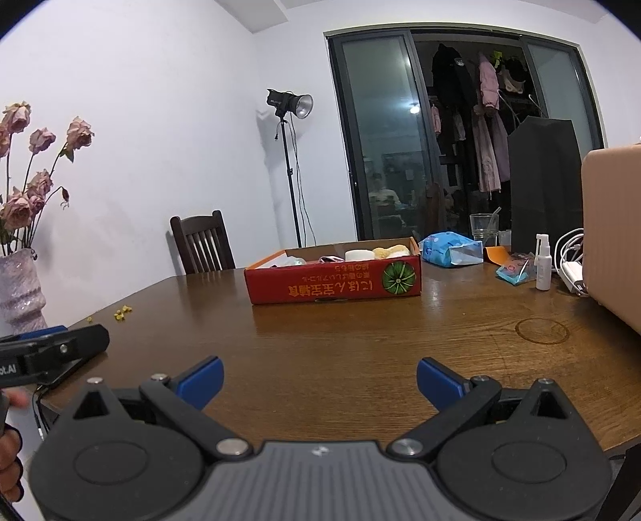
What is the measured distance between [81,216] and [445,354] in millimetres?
992

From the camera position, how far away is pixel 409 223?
2.219 m

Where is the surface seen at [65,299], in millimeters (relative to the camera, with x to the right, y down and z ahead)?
(-732, 25, 618)

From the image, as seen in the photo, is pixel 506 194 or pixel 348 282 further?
pixel 506 194

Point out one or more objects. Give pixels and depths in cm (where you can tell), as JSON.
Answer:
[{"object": "white roll", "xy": [359, 255]}, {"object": "red cardboard box", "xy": [335, 283], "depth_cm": 51.8}]

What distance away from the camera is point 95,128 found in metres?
0.673

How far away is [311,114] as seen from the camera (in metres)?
1.929

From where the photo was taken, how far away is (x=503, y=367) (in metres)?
0.255

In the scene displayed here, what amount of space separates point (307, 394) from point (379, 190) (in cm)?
211.6

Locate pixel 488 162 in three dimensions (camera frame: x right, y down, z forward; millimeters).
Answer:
(1814, -1382, 2650)

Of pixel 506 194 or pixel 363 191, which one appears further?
pixel 506 194

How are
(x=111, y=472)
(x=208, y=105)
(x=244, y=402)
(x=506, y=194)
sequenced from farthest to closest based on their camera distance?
(x=506, y=194)
(x=208, y=105)
(x=244, y=402)
(x=111, y=472)

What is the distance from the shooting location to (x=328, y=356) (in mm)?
345

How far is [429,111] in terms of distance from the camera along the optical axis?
72.10 inches

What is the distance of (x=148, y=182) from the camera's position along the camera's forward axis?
969 mm

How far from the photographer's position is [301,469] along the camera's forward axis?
0.163 ft

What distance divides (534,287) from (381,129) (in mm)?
1966

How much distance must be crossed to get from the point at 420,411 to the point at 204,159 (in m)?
1.514
